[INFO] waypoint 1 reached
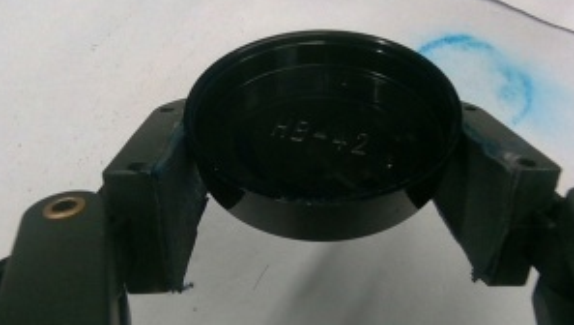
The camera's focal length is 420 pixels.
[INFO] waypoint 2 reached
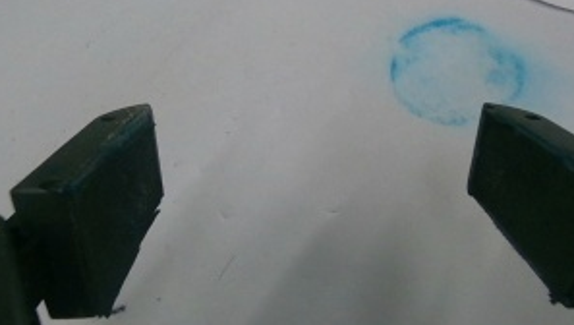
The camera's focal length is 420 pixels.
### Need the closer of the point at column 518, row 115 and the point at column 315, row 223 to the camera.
Out of the point at column 518, row 115 and the point at column 315, row 223, closest to the camera is the point at column 518, row 115.

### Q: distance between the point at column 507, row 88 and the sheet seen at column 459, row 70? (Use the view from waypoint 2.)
The segment joining the point at column 507, row 88 and the sheet seen at column 459, row 70 has a length of 1.7 cm.

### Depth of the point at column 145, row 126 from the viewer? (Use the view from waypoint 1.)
From the look of it, the point at column 145, row 126 is 9.3 cm from the camera.

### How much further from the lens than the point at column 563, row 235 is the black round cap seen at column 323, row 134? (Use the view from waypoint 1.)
The front-to-back separation from the point at column 563, row 235 back to the black round cap seen at column 323, row 134 is 3.3 cm.

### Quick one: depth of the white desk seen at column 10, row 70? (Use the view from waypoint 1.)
The camera's distance to the white desk seen at column 10, row 70 comes out to 19.9 cm.

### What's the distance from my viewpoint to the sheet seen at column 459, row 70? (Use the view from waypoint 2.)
The sheet seen at column 459, row 70 sits 14.9 cm from the camera.

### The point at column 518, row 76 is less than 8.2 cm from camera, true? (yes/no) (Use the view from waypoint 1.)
No.

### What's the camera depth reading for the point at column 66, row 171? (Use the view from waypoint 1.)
The point at column 66, row 171 has a depth from the camera of 16.6 cm.

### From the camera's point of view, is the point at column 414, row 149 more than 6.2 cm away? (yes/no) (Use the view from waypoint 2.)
Yes.

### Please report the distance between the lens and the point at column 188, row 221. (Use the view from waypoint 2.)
The depth of the point at column 188, row 221 is 14.3 cm.

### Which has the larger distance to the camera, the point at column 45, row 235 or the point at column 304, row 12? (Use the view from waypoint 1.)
Out of the point at column 45, row 235 and the point at column 304, row 12, the one further from the camera is the point at column 304, row 12.

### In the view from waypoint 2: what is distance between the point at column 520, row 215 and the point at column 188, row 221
In the real scene, the point at column 520, row 215 and the point at column 188, row 221 are separated by 10.1 cm, point to point.

